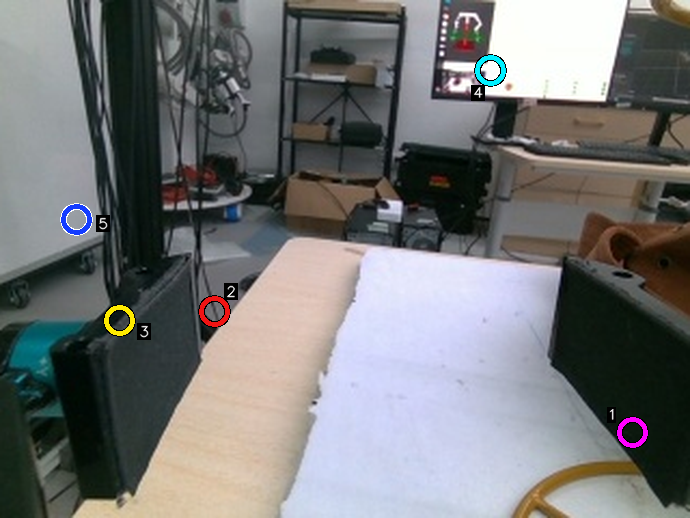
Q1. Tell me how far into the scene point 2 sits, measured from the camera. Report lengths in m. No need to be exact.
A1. 1.8 m

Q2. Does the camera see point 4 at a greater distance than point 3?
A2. Yes

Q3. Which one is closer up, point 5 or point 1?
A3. Point 1

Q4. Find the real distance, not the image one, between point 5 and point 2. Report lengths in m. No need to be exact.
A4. 0.8 m

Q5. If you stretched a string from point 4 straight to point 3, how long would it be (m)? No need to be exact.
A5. 1.8 m

